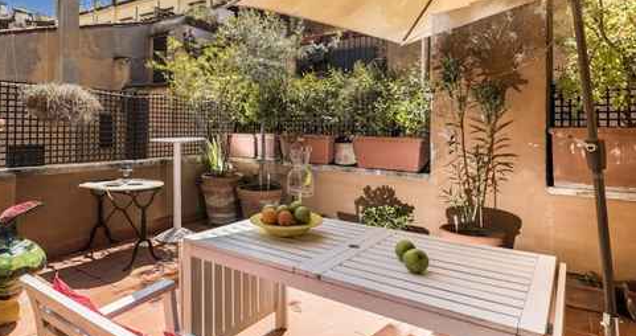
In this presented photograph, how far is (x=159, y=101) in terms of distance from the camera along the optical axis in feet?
16.3

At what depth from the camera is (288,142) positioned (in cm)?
509

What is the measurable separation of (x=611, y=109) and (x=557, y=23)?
83 centimetres

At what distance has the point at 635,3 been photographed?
3.04 metres

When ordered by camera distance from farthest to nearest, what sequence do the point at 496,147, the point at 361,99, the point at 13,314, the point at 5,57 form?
the point at 5,57
the point at 361,99
the point at 496,147
the point at 13,314

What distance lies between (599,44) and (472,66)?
2.82 ft

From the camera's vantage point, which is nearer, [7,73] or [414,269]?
[414,269]

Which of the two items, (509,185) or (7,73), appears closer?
(509,185)

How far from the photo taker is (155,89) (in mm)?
9898

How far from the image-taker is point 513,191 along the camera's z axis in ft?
12.4

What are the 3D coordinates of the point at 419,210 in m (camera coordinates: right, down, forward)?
(1.04, 0.44, 4.23)

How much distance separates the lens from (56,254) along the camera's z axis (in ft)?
12.0

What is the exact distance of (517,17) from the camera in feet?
11.6

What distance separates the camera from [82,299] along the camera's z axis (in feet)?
3.86

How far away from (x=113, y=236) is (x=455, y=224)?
139 inches

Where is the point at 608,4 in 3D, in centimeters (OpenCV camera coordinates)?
(217, -124, 316)

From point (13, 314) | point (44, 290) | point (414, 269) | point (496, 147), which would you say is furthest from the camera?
point (496, 147)

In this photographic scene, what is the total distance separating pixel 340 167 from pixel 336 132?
47 centimetres

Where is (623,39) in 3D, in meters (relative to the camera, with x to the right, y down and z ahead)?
(2.18, -0.94, 3.04)

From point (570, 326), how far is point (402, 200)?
1.79m

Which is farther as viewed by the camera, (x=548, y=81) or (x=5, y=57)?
(x=5, y=57)

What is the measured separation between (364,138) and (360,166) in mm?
334

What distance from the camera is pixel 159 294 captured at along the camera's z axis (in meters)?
1.59
